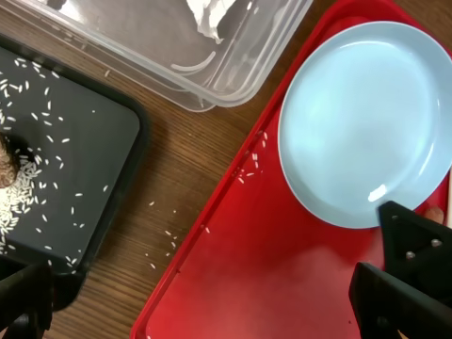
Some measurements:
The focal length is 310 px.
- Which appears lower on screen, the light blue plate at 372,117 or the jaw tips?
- The jaw tips.
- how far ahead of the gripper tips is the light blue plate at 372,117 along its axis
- About 21.0 cm.
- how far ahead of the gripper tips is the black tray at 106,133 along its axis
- About 17.4 cm.
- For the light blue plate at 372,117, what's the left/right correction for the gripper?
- Right by 15.9 cm.
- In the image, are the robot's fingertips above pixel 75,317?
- Yes.
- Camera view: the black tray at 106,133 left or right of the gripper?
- Left.
